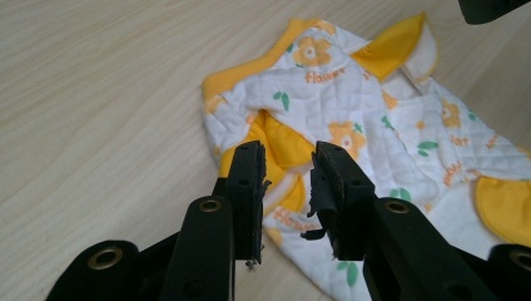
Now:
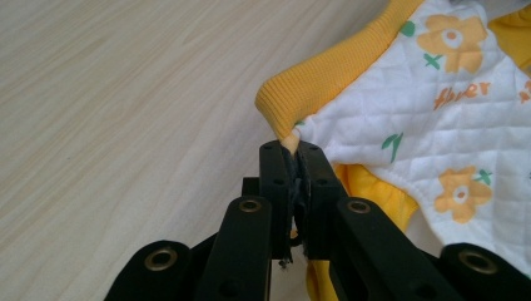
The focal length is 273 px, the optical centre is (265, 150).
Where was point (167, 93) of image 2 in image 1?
[143, 43]
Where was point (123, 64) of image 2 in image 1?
[105, 13]
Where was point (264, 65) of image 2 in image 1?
[234, 36]
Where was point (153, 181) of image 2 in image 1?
[118, 112]
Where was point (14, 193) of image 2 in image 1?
out of view
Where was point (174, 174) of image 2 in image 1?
[139, 110]
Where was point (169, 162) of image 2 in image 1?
[136, 99]
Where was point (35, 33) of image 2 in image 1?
out of view
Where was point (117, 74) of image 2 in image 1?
[98, 20]
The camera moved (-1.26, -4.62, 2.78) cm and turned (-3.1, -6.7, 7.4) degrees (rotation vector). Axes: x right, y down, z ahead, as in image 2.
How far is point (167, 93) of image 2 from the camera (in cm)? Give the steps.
Same point in image 1: (143, 43)
Lens distortion: small
Without the rotation = (143, 43) rotated by (3.1, 6.7, -7.4) degrees = (164, 45)
Parallax in y = 45 − 93 = -48 px
Pixels from centre = 45 − 150 = -105 px
Depth = (focal length × move down − pixels from centre × move ahead) / parallax = (273 × (-4.62) − (-105) × 2.78) / (-48) = (-1261.26 − (-291.9)) / (-48) = -969.36 / (-48) = 20.2 cm
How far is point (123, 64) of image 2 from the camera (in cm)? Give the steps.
Same point in image 1: (105, 13)
Lens distortion: small
Without the rotation = (105, 13) rotated by (3.1, 6.7, -7.4) degrees = (126, 23)
Parallax in y = 23 − 64 = -41 px
Pixels from centre = 23 − 150 = -127 px
Depth = (focal length × move down − pixels from centre × move ahead) / parallax = (273 × (-4.62) − (-127) × 2.78) / (-41) = (-1261.26 − (-353.06)) / (-41) = -908.2 / (-41) = 22.2 cm
